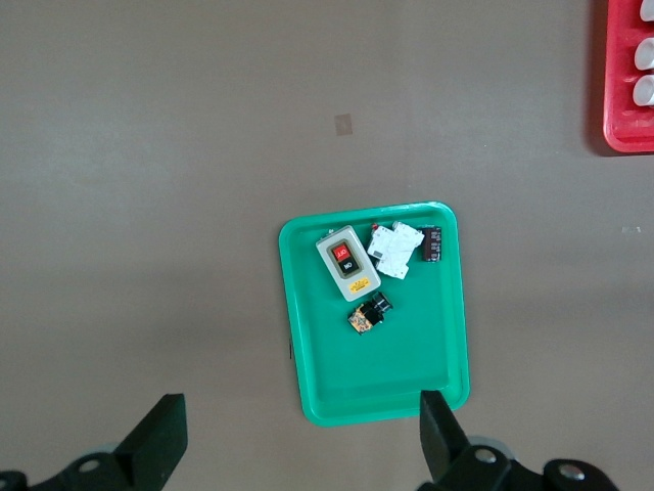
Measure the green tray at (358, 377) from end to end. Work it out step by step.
Actual size ≈ 33.2 cm
Edge pixels: (364, 209), (390, 417)
Apparent size = √((390 - 364)² + (417 - 209)²) = 210 px
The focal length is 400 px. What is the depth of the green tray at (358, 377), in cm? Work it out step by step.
Distance from the camera = focal length × actual size / apparent size = 400 × 33.2 / 210 = 63.2 cm
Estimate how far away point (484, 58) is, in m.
0.572
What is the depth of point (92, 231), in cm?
60.2
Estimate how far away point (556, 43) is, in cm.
57.0
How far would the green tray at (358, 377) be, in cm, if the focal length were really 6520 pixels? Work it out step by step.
Distance from the camera = focal length × actual size / apparent size = 6520 × 33.2 / 210 = 1030.8 cm
